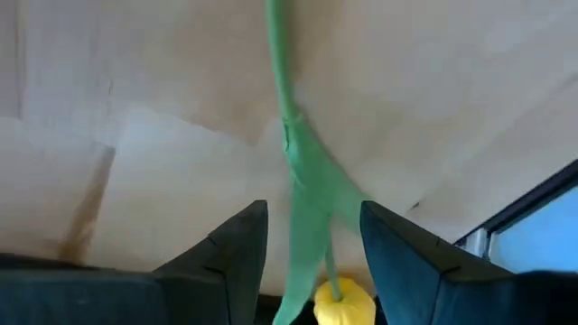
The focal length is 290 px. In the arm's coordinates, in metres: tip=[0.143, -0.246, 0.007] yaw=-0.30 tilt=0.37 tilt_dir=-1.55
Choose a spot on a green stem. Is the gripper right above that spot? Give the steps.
Green stem: pixel (307, 203)
Spot straight below the gripper: (308, 178)
Error right in the image ≈ 0.000 m
Error up in the image ≈ -0.016 m
Image right, in the arm's axes = (cos(yaw), sin(yaw)) = (cos(-0.30), sin(-0.30)) = (0.955, -0.296)
Image up, in the arm's axes = (-sin(yaw), cos(yaw)) = (0.296, 0.955)
Move = error right * image right + error up * image up = 0.000 * (0.955, -0.296) + (-0.016) * (0.296, 0.955) = (-0.005, -0.015) m
Target = tip + move = (0.143, -0.246) + (-0.005, -0.015) = (0.138, -0.261) m
Distance to move = sqrt((-0.005)^2 + (-0.015)^2) = 0.016 m
Lined up (within 0.02 m)? 0.016 < 0.02, so yes
